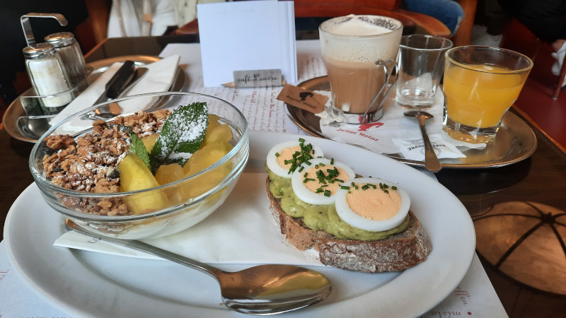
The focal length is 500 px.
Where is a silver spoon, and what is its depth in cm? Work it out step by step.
Position in the image: (247, 280)
Endpoints: (65, 223), (324, 297)
Apparent size = sqrt((324 - 65)^2 + (297 - 223)^2) = 269 px
Real size: about 15.3 cm
Distance = focal length * real size / apparent size = 500 * 15.3 / 269 = 28.4 cm
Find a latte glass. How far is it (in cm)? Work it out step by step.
Position in the image: (361, 63)
Endpoints: (358, 122), (362, 16)
Apparent size = sqrt((362 - 358)^2 + (122 - 16)^2) = 106 px
Real size: about 10.1 cm
Distance = focal length * real size / apparent size = 500 * 10.1 / 106 = 47.6 cm
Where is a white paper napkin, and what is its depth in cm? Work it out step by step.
Position in the image: (221, 232)
Endpoints: (54, 243), (315, 251)
Apparent size = sqrt((315 - 54)^2 + (251 - 243)^2) = 261 px
Real size: about 17.1 cm
Distance = focal length * real size / apparent size = 500 * 17.1 / 261 = 32.8 cm
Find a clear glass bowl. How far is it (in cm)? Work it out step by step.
Position in the image: (180, 192)
Endpoints: (42, 194), (247, 156)
Apparent size = sqrt((247 - 42)^2 + (194 - 156)^2) = 208 px
Real size: about 13.0 cm
Distance = focal length * real size / apparent size = 500 * 13.0 / 208 = 31.2 cm
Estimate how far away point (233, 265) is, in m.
0.31
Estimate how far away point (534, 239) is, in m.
0.33
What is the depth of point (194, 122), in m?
0.35
